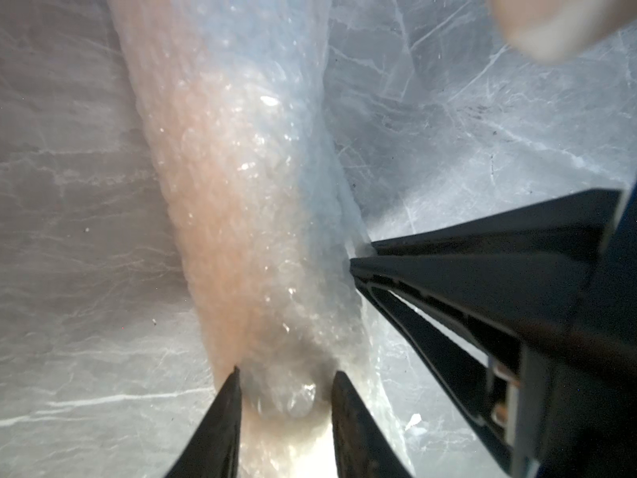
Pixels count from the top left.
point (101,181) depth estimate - 12 cm.
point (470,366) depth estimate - 11 cm.
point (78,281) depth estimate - 12 cm.
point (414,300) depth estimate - 10 cm.
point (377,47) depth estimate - 16 cm.
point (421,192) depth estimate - 18 cm.
